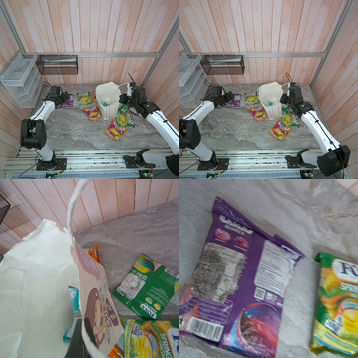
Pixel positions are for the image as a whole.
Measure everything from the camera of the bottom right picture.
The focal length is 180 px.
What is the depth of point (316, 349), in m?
0.259
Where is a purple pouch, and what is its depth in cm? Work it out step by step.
Position in the image: (238, 285)
Edge pixels: (196, 265), (283, 299)
Apparent size = √((283 − 196)² + (299 − 265)²) = 93 px
Physical size ≈ 11.0 cm
Depth = focal length × physical size ÷ apparent size = 180 × 11.0 ÷ 93 = 21.3 cm
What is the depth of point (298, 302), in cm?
27.3
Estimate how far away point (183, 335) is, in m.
0.192
